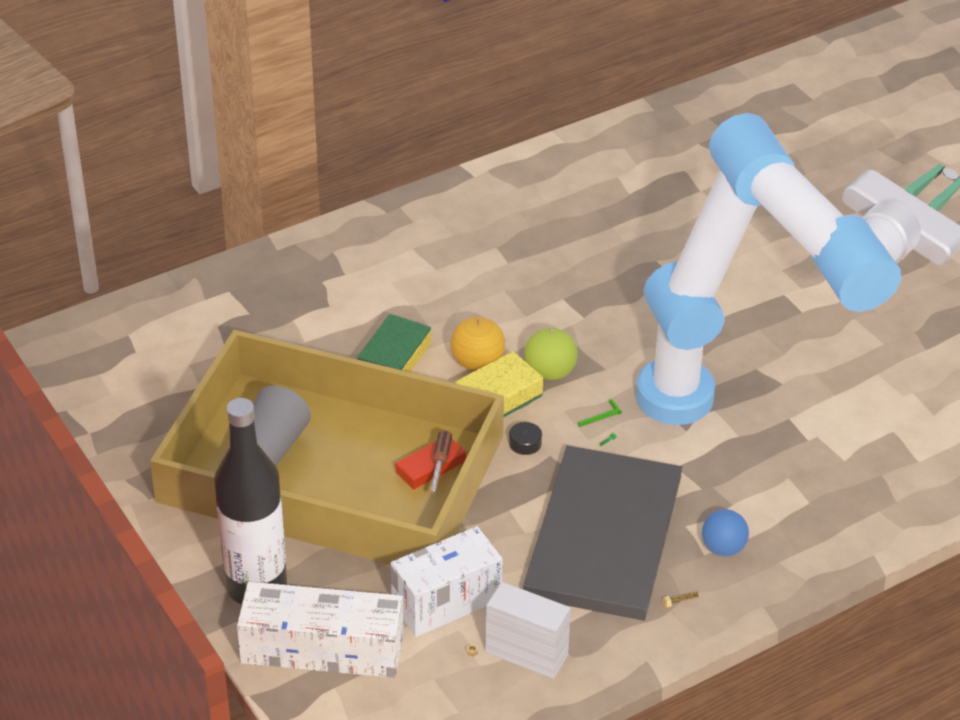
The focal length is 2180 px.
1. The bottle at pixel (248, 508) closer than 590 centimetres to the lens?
Yes.
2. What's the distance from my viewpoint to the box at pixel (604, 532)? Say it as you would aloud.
Two hundred seventy-two centimetres.
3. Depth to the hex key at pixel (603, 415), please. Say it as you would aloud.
Two hundred eighty-nine centimetres.
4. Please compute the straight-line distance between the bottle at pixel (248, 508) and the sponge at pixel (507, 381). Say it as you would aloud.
Forty-nine centimetres.
